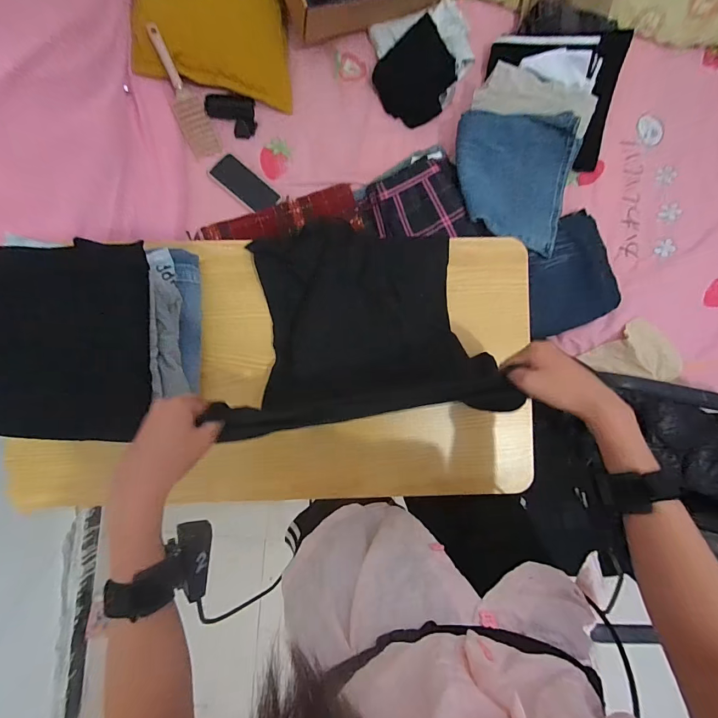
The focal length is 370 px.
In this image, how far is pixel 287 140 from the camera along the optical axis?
891mm

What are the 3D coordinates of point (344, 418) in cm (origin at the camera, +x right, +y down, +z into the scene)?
(-1.9, 8.2, 50.5)

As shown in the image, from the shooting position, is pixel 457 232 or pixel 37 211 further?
pixel 457 232

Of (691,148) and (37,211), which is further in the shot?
(691,148)

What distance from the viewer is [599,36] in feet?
2.653

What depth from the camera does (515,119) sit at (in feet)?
2.603

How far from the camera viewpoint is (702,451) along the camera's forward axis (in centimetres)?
73.0

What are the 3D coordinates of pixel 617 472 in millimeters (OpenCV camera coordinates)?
(246, 108, 354)

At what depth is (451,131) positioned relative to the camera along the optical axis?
91.3 cm

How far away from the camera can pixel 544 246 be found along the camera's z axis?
0.852 metres

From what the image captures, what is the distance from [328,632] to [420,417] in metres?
0.299

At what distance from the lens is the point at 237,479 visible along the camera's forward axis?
0.567 m

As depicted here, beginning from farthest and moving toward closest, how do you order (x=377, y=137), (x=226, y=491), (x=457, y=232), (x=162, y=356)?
(x=377, y=137) > (x=457, y=232) > (x=226, y=491) > (x=162, y=356)

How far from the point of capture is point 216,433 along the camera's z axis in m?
0.387

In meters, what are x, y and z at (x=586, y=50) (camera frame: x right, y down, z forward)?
(0.494, -0.669, 0.821)

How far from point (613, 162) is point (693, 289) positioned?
0.374 meters

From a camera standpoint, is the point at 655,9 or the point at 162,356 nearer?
the point at 162,356

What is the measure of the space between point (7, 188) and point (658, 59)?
139.9 centimetres

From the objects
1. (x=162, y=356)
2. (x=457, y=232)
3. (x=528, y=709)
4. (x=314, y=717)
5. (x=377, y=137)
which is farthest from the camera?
(x=377, y=137)

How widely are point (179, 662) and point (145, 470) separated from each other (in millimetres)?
175

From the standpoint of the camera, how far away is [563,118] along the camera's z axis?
2.568 ft

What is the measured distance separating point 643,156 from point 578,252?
1.123ft

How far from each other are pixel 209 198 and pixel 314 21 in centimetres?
49.1
